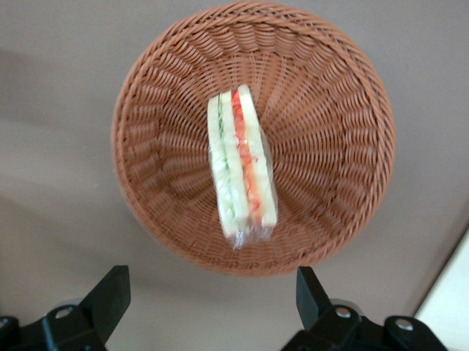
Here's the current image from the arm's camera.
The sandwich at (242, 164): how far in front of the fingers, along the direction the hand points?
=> About 10.3 cm.
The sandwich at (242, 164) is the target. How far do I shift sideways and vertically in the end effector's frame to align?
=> Right: 1.8 cm; up: 4.9 cm.
